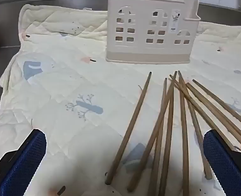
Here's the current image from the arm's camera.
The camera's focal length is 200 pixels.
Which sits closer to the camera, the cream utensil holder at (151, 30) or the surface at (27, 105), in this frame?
The surface at (27, 105).
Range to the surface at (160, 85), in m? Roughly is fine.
About 0.36 m.
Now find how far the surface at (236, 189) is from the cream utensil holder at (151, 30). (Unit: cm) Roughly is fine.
About 34 cm.
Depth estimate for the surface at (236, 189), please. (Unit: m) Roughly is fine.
About 0.07 m.
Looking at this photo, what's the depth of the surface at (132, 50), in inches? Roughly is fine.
About 15 in.
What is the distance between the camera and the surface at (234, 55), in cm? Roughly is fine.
About 47 cm.
